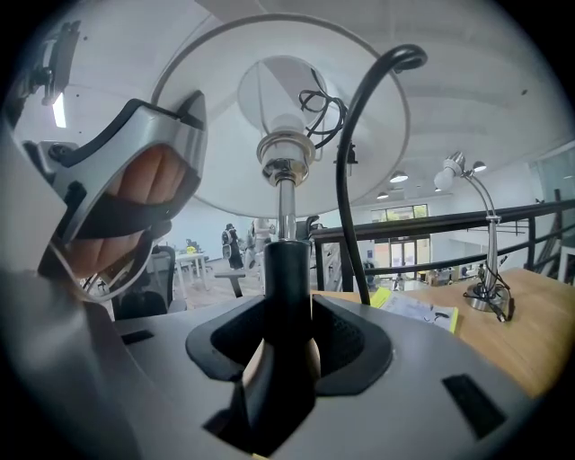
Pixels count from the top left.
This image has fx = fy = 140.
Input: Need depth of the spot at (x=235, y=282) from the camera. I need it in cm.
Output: 103
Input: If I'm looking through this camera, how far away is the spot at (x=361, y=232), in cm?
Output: 61
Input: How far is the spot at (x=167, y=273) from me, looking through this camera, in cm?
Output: 67
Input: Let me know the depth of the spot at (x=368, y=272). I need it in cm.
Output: 62
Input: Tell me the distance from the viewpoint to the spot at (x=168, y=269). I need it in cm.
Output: 69
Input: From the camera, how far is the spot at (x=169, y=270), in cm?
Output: 69
